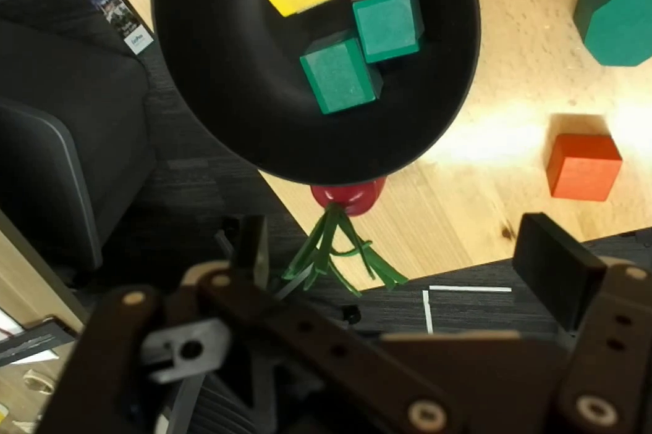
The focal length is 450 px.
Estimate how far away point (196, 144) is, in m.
1.502
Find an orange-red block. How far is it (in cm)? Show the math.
Pixel: (584, 168)
Edges: (582, 200), (586, 134)
Span in the image = √((586 − 582)² + (200 − 134)²) = 66 px
Physical span ≈ 4.3 cm
Distance from the camera = focal length × physical span ÷ span in the image = 450 × 4.3 ÷ 66 = 29.3 cm
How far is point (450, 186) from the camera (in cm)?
34.5
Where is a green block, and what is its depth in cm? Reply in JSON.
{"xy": [630, 26], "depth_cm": 23.3}
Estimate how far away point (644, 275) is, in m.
0.117
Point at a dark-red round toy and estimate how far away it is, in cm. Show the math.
Pixel: (349, 199)
Edges: (317, 203), (379, 195)
Span in the image = √((379 − 317)² + (203 − 195)²) = 63 px
Physical span ≈ 4.4 cm
Distance from the camera = focal length × physical span ÷ span in the image = 450 × 4.4 ÷ 63 = 31.4 cm
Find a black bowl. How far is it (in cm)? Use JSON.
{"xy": [232, 94], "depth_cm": 29.7}
